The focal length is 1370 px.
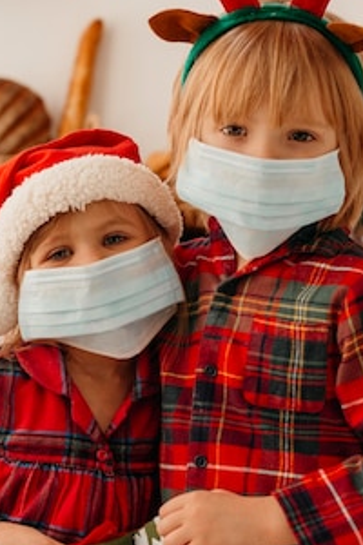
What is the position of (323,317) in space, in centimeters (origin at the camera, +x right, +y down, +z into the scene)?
(13, 4, 122)

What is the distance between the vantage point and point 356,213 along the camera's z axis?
4.31ft

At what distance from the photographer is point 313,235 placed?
1.29 m

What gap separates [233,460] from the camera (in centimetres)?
124

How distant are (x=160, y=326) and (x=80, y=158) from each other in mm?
177

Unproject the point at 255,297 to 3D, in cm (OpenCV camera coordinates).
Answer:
(7, 2, 127)

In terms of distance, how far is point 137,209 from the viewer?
132cm

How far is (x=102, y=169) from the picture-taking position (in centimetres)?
128

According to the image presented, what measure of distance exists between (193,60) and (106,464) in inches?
15.4

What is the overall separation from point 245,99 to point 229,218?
0.11m

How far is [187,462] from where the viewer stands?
1.26 metres

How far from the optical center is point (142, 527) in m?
1.27

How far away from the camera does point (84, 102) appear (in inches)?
111

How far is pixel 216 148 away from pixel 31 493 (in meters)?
0.37

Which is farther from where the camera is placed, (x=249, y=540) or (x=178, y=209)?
(x=178, y=209)

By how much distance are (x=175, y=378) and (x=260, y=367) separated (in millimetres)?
102

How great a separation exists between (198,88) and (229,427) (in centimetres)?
31

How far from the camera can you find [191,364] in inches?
51.1

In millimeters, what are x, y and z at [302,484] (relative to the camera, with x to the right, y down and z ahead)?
(104, 183, 1179)
